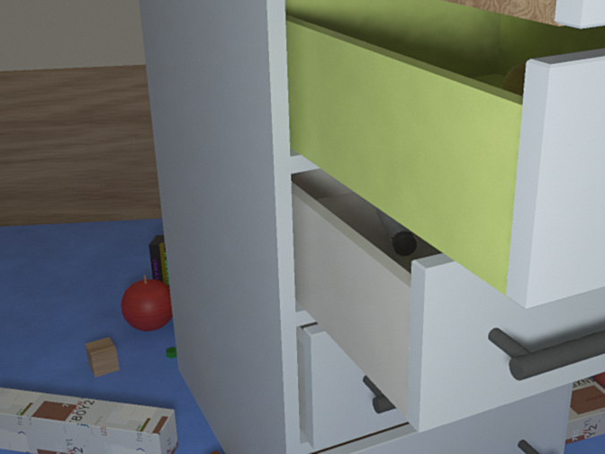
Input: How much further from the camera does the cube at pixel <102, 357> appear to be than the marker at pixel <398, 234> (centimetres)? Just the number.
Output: 26.9
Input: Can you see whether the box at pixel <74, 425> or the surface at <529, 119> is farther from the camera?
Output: box at pixel <74, 425>
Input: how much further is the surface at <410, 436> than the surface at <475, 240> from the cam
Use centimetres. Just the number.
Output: 26.8
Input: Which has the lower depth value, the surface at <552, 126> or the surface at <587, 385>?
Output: surface at <552, 126>
